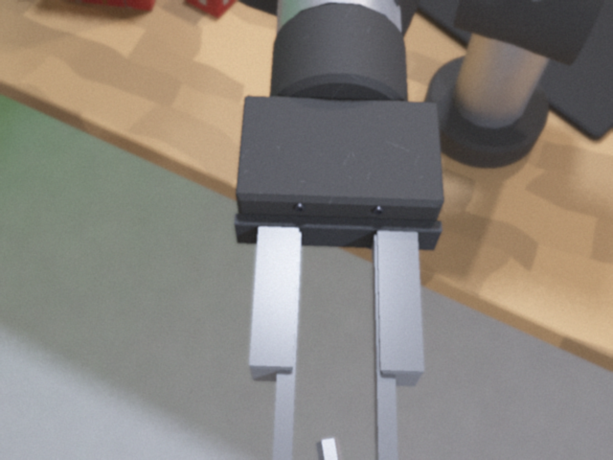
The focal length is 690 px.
Operator: At what distance from the camera does the point at (x=414, y=82) appear?
Options: 128.8 cm | 240.3 cm | 69.0 cm
Robot: 69.0 cm
Operator: Which is at less depth: the point at (x=492, y=56) or the point at (x=255, y=341)?
Options: the point at (x=492, y=56) | the point at (x=255, y=341)
Robot: the point at (x=255, y=341)
Operator: Is it more than 58 cm from the camera to the point at (x=548, y=377)?
Options: No | Yes
Robot: Yes
Operator: Please tell me whether the point at (x=564, y=46) or the point at (x=336, y=259) is farther from the camera.
Options: the point at (x=336, y=259) | the point at (x=564, y=46)
Robot: the point at (x=336, y=259)
Operator: Is the point at (x=91, y=315) more than 68 cm from where the picture was taken?
Options: Yes | No
Robot: Yes
Operator: Could you work out the distance between the point at (x=336, y=259) and the point at (x=255, y=341)?
Options: 48.6 cm | 23.4 cm | 210.4 cm | 101.1 cm
Robot: 101.1 cm
Operator: If I drew a straight line from the point at (x=492, y=56) to the point at (x=91, y=315), how long would it be?
Options: 90.4 cm | 50.8 cm
Robot: 90.4 cm
